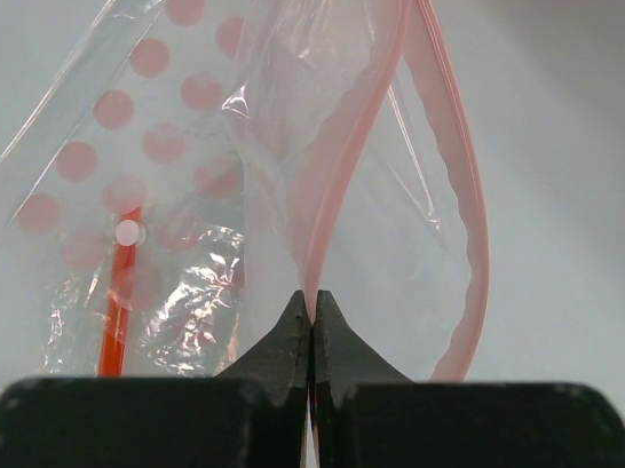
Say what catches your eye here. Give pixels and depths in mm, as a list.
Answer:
- zip-top bag (405, 199): 248 mm

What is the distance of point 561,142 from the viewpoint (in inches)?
9.81

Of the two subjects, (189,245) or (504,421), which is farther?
(189,245)

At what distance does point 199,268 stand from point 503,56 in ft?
0.704

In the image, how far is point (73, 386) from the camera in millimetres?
32

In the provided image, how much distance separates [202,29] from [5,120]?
0.133m

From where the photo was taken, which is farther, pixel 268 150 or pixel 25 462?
pixel 268 150

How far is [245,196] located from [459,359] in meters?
0.150

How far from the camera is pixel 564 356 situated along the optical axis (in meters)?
0.238

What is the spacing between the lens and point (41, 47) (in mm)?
273

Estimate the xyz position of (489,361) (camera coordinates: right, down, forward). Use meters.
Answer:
(0.098, 0.070, 0.239)

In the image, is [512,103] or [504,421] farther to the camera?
[512,103]

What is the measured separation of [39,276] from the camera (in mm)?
254

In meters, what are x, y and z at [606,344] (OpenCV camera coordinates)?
(0.163, 0.062, 0.237)

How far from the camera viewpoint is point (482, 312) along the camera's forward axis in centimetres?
24.1

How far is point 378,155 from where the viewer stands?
25.2cm

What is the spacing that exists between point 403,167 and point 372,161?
18mm

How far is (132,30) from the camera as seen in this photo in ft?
0.886
